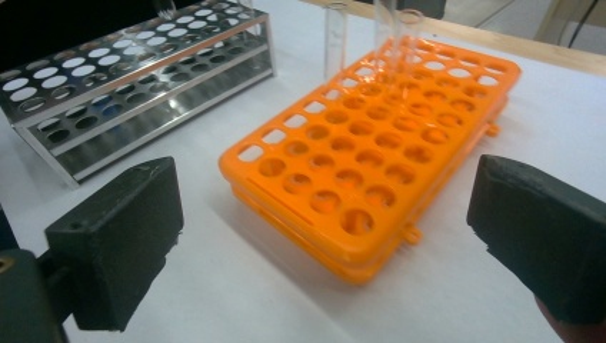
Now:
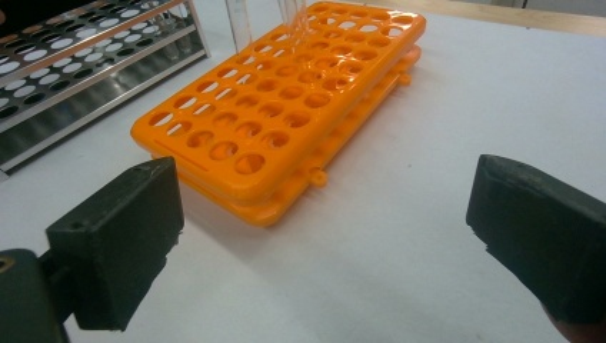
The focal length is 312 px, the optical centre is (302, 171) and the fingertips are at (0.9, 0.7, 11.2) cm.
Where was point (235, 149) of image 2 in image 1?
[337, 201]
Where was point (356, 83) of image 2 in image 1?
[459, 137]
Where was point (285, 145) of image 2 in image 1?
[393, 204]
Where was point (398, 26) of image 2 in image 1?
[491, 73]
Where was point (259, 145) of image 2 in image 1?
[364, 200]
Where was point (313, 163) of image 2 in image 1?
[408, 219]
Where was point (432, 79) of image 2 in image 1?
[519, 130]
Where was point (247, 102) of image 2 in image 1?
[342, 145]
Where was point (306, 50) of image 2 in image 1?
[396, 91]
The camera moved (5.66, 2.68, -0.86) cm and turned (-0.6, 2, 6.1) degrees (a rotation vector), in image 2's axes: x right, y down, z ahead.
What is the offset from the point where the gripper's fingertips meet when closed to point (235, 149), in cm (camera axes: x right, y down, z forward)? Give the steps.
Same point in image 1: (337, 201)
Lens distortion: small
Without the rotation = (337, 201) rotated by (0.6, -2, -6.1) degrees = (329, 194)
Parallax in x = 329 − 235 = 94 px
Pixels from centre = 329 − 302 = 27 px
Depth = (focal length × move right − pixels from centre × move ahead) / parallax = (312 × 5.66 − 27 × (-0.86)) / 94 = (1765.92 − (-23.22)) / 94 = 1789.14 / 94 = 19.0 cm
Right of the camera = (x − centre x) × depth / focal length = (235 − 302) × 19.0 / 312 = -4.1 cm
Down from the camera = (y − centre y) × depth / focal length = (149 − 171) × 19.0 / 312 = -1.3 cm
Offset = (right, down, depth) − fingertips = (-4.1, -1.3, 19.0) − (0.9, 0.7, 11.2) = (-5.0, -2.0, 7.8) cm
Between the fingers? no
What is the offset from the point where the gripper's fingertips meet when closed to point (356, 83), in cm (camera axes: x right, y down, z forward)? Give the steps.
Same point in image 1: (459, 137)
Lens distortion: small
Without the rotation = (459, 137) rotated by (0.6, -2, -6.1) degrees = (441, 119)
Parallax in x = 441 − 356 = 85 px
Pixels from centre = 441 − 302 = 139 px
Depth = (focal length × move right − pixels from centre × move ahead) / parallax = (312 × 5.66 − 139 × (-0.86)) / 85 = (1765.92 − (-119.54)) / 85 = 1885.46 / 85 = 22.2 cm
Right of the camera = (x − centre x) × depth / focal length = (356 − 302) × 22.2 / 312 = 3.8 cm
Down from the camera = (y − centre y) × depth / focal length = (83 − 171) × 22.2 / 312 = -6.3 cm
Offset = (right, down, depth) − fingertips = (3.8, -6.3, 22.2) − (0.9, 0.7, 11.2) = (2.9, -7.0, 11.0) cm
Between the fingers? no
